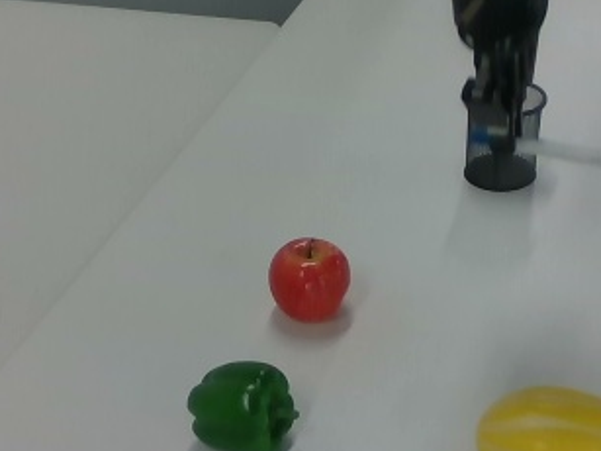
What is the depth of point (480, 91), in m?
0.975
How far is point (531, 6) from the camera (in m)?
0.951
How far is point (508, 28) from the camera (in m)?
0.954
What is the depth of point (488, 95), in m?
0.970
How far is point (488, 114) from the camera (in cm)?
99.2
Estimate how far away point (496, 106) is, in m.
0.987
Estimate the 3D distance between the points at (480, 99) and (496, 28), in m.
0.057
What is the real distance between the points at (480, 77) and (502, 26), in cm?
4.6
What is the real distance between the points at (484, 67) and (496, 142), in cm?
8.9
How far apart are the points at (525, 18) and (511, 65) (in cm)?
4.9
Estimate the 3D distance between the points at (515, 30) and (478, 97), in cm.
6.0
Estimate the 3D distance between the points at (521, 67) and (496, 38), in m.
0.069
